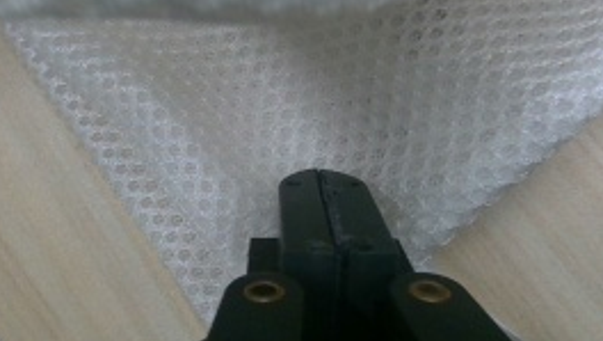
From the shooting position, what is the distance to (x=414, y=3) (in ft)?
0.334

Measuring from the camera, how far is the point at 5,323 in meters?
0.115

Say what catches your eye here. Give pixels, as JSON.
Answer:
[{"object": "mesh", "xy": [307, 104]}]

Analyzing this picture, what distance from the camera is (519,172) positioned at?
98mm

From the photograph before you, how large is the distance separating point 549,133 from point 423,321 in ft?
0.177

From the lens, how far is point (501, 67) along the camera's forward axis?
0.099 m

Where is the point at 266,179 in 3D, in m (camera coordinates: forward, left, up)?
(0.098, 0.007, -0.002)

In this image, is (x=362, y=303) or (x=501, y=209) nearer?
(x=362, y=303)

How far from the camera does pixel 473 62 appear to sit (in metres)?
0.099

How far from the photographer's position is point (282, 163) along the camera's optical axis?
0.099 metres

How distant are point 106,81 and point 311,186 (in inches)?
1.86

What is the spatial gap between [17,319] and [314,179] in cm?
8.1

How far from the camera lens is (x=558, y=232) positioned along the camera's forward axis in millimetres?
108

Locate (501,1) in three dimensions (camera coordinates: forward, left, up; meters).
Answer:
(0.101, -0.039, 0.033)

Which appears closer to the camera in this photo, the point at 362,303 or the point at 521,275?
the point at 362,303

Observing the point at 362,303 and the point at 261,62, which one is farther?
the point at 261,62

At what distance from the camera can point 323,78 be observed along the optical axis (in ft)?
0.329

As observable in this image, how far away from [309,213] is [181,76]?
1.60 inches
